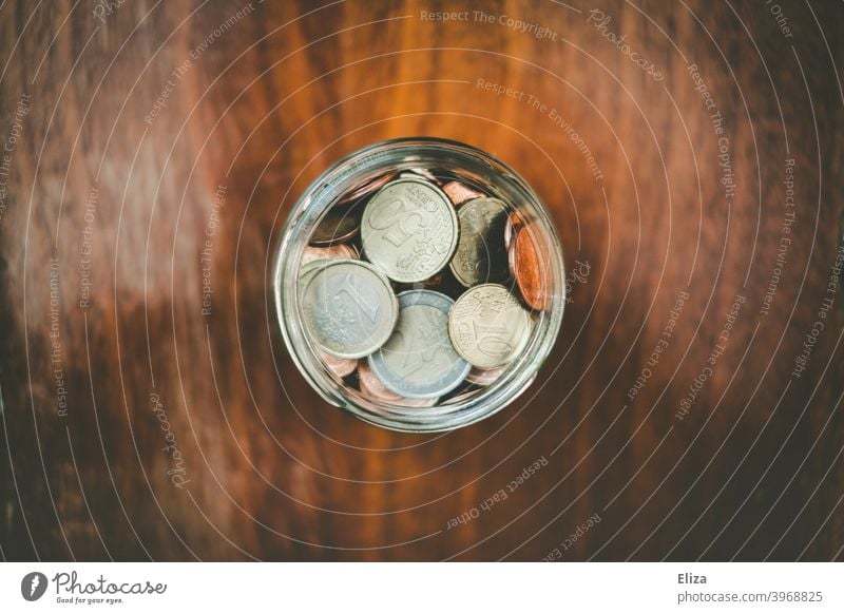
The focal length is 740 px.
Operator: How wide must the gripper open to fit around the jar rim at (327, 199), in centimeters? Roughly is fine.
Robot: Around 7 centimeters, I'd say.
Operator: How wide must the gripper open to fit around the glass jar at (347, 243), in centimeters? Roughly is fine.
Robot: Around 7 centimeters, I'd say.
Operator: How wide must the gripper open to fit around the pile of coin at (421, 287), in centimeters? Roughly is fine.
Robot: Around 6 centimeters, I'd say.
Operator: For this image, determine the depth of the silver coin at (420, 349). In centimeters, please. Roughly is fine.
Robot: Roughly 18 centimeters.
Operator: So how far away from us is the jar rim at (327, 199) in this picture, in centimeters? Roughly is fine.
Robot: It's roughly 18 centimeters from the lens.
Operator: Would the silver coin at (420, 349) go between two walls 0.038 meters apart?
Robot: yes
